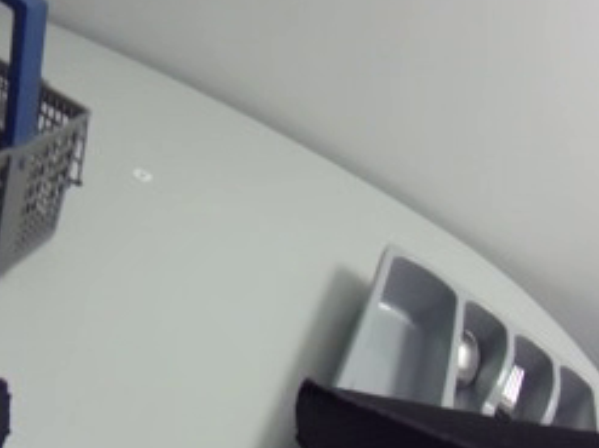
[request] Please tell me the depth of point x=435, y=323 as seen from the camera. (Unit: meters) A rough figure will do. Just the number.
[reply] 0.52
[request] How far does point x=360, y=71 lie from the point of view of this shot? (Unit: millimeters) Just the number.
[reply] 715
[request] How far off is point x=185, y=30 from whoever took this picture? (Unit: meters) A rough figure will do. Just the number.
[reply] 0.75
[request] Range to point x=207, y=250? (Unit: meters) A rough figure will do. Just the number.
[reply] 0.49
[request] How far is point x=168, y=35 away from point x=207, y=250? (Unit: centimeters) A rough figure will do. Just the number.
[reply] 41
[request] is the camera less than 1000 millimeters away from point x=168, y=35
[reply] yes
